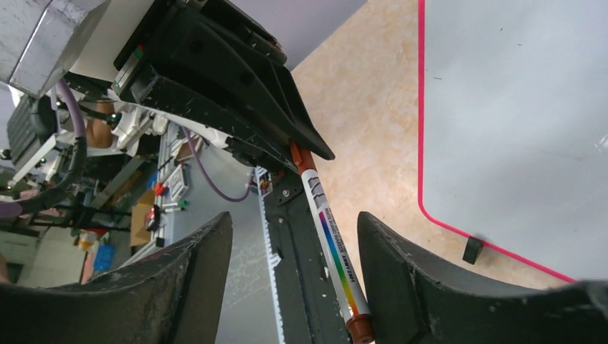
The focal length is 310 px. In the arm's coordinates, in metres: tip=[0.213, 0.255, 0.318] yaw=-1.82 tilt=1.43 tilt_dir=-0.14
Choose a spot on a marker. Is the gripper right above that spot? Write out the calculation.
Marker: at (347, 287)
Spot straight below the gripper: (311, 223)
Gap right in the picture ≈ 0.024 m
Gap up in the picture ≈ -0.034 m
Picture right, in the arm's axes = (cos(yaw), sin(yaw)) = (cos(-1.82), sin(-1.82)) = (-0.247, -0.969)
Picture up, in the arm's axes = (-sin(yaw), cos(yaw)) = (0.969, -0.247)
Move = gap right × picture right + gap up × picture up = 0.024 × (-0.247, -0.969) + (-0.034) × (0.969, -0.247) = (-0.039, -0.015) m
Target = tip + move = (0.213, 0.255) + (-0.039, -0.015) = (0.174, 0.240) m
Length of the move = √((-0.039)² + (-0.015)²) = 0.042 m
Lined up (within 0.02 m)? 0.042 ≥ 0.02, so no
